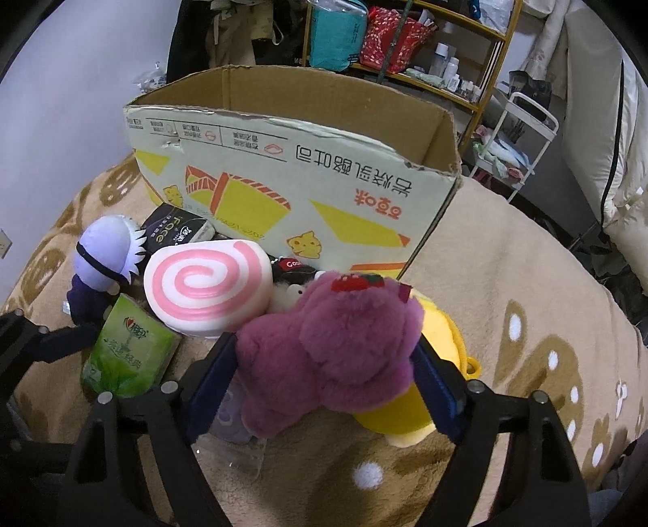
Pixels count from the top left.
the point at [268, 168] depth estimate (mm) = 122
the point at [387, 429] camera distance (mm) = 119
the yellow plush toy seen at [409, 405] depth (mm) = 115
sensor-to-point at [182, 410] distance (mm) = 60
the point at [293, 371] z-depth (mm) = 99
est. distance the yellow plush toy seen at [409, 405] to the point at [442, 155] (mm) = 156
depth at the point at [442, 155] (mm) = 141
